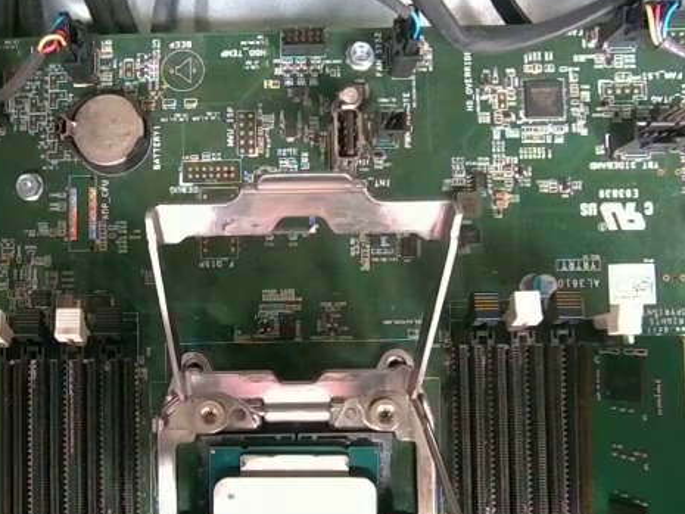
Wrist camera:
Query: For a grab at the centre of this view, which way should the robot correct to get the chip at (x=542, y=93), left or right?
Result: right
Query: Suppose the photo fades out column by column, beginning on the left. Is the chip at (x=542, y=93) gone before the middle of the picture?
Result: no
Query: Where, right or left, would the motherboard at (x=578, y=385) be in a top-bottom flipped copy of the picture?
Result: right
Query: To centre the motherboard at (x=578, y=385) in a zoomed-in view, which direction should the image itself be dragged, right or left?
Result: left
